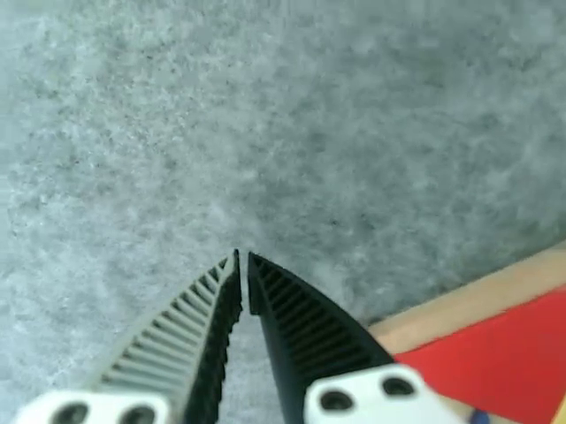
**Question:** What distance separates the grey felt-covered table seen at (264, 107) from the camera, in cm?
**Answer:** 14.2 cm.

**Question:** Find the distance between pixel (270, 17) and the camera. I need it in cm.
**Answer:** 13.9 cm.

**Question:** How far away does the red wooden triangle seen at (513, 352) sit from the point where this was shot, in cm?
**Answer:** 13.9 cm.

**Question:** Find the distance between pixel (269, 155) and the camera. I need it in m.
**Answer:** 0.145 m.

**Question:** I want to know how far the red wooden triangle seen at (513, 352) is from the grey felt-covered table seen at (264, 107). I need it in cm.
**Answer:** 12.2 cm.

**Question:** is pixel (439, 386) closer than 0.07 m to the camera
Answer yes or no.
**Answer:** No.

